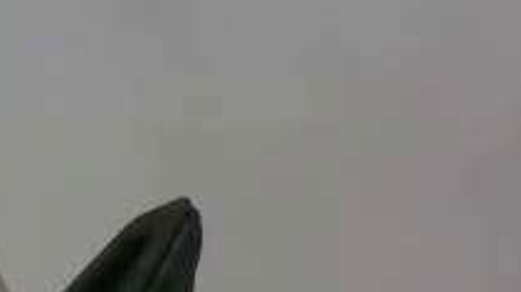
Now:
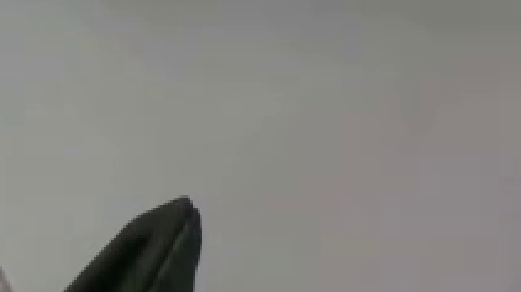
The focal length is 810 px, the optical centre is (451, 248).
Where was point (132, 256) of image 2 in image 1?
on the gripper
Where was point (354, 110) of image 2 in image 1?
out of view
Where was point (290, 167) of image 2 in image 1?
out of view
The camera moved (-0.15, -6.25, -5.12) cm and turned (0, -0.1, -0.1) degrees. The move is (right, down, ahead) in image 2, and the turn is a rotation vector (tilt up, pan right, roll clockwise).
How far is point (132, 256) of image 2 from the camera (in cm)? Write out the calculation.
Match in image 1: it moves with the camera, so can't triangulate
Depth ≈ 10.9 cm
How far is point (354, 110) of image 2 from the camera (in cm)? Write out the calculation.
Match in image 1: out of view, so can't triangulate
Depth ≈ 28.2 cm
